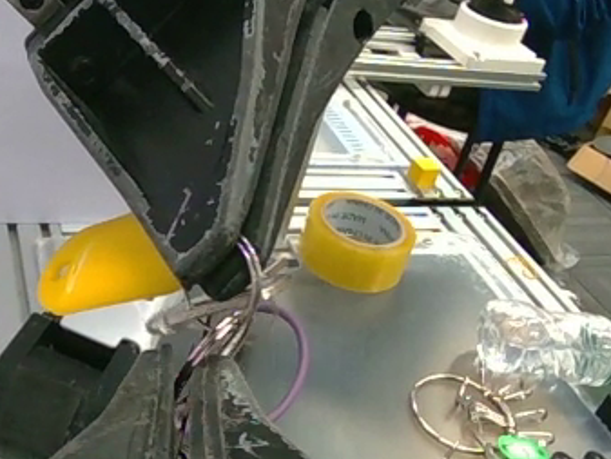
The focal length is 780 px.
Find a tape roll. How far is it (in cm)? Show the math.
Location: (358, 233)
Endpoints: (307, 227), (407, 260)
Apparent size = sqrt((407 - 307)^2 + (260 - 227)^2) = 105 px
Physical size ≈ 9.9 cm
Distance from the camera = focal length * physical size / apparent size = 780 * 9.9 / 105 = 73.5 cm
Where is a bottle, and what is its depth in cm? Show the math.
Location: (539, 345)
Endpoints: (595, 385), (603, 318)
Apparent size = sqrt((603 - 595)^2 + (385 - 318)^2) = 67 px
Physical size ≈ 5.8 cm
Distance from the camera = focal length * physical size / apparent size = 780 * 5.8 / 67 = 67.5 cm
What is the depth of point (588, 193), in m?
2.924
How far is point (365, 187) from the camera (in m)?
0.907
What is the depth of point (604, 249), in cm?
260.7
